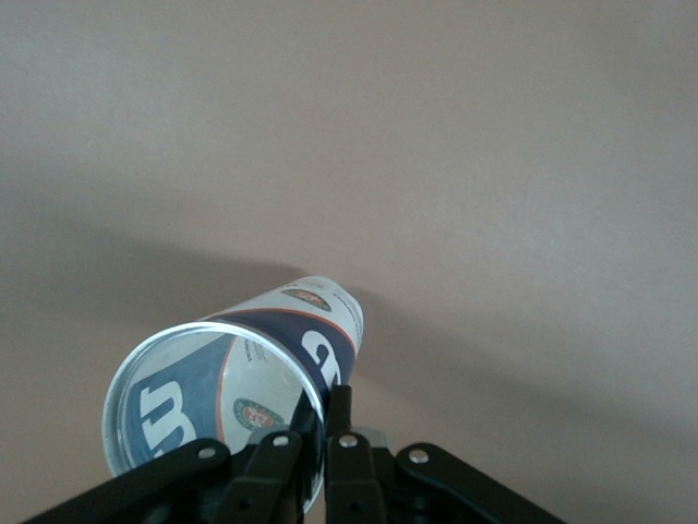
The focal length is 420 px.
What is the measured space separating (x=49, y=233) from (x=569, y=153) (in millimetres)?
470

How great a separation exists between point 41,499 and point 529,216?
528 millimetres

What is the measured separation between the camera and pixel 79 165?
1.185 feet

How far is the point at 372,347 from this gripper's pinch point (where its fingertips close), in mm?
233

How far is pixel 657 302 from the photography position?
0.41 meters

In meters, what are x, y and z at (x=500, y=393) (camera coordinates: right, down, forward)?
(0.143, 0.123, 0.408)

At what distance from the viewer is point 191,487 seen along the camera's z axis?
104 millimetres

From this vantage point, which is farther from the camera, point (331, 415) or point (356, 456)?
point (331, 415)

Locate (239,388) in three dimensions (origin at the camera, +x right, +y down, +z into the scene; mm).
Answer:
(-58, 63, 218)

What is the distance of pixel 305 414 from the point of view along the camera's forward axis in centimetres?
14.0

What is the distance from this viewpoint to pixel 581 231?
39.3 cm

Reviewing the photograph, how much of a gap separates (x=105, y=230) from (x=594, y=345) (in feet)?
1.53

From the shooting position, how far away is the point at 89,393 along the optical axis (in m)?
0.39

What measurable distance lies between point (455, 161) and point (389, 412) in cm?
24.2

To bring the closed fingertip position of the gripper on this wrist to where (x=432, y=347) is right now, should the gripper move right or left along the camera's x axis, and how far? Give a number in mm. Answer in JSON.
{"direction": "right", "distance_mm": 86}

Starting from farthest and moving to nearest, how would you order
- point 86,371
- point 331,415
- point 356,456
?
point 86,371 > point 331,415 > point 356,456

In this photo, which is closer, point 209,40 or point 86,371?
point 209,40

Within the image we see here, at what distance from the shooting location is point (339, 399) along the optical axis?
149mm

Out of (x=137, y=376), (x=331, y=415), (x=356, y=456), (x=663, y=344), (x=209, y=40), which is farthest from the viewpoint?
(x=663, y=344)

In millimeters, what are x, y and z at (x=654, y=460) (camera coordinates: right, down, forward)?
(308, 197, 427)

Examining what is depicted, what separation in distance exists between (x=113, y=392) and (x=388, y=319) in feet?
0.88

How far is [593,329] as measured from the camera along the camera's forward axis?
1.331 feet

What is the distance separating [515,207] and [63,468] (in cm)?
48.6

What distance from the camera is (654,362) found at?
414 mm

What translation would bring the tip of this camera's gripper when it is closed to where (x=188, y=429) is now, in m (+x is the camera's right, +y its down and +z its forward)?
(-0.062, 0.009, 0.020)

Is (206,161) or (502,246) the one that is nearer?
(206,161)

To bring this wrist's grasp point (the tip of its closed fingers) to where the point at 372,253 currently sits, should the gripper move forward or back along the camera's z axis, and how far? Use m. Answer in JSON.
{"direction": "forward", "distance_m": 0.220}
